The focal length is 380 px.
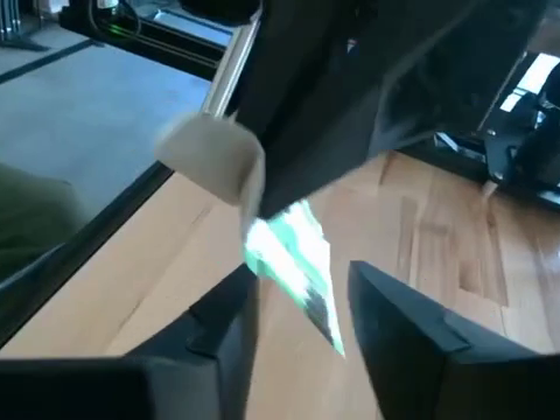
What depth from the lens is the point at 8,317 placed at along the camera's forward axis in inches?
8.63

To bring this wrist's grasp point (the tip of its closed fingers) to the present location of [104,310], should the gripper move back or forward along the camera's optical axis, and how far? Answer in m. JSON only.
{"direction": "forward", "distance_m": 0.130}

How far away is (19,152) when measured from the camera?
1455mm

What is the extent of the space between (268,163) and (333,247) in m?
0.25

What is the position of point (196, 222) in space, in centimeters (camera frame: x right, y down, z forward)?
(-6.9, 1.0, 31.0)

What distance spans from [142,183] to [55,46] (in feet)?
7.69

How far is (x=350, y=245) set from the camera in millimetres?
331

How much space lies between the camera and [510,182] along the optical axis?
429 mm

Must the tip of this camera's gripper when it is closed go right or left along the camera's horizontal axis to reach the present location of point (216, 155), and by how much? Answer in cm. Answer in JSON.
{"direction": "left", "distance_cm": 2.2}

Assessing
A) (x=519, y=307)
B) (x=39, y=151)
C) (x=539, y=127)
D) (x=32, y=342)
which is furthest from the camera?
(x=39, y=151)

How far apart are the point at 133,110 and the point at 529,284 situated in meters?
1.85

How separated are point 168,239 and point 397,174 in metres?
0.26

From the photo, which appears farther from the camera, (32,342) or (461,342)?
(32,342)

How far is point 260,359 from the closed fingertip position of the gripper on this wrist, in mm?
153

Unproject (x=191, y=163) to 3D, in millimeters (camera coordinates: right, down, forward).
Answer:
(-19, -10, 80)

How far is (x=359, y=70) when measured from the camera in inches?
3.27

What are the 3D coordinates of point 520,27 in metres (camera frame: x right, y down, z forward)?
(0.056, -0.043, 0.089)

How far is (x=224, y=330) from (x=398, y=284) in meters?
0.04

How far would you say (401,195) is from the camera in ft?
1.31

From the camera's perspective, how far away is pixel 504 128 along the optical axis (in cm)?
50.2

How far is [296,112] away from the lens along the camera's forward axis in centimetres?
8.4

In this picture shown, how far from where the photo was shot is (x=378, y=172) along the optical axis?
0.42 meters

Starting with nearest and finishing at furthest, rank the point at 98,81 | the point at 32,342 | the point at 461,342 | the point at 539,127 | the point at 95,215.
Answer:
the point at 461,342, the point at 32,342, the point at 95,215, the point at 539,127, the point at 98,81

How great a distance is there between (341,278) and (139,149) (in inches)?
59.17

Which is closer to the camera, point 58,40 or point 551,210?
point 551,210

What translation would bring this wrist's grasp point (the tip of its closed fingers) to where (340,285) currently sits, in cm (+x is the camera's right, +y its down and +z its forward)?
(3.8, 4.0, 18.7)

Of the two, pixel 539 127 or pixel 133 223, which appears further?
pixel 539 127
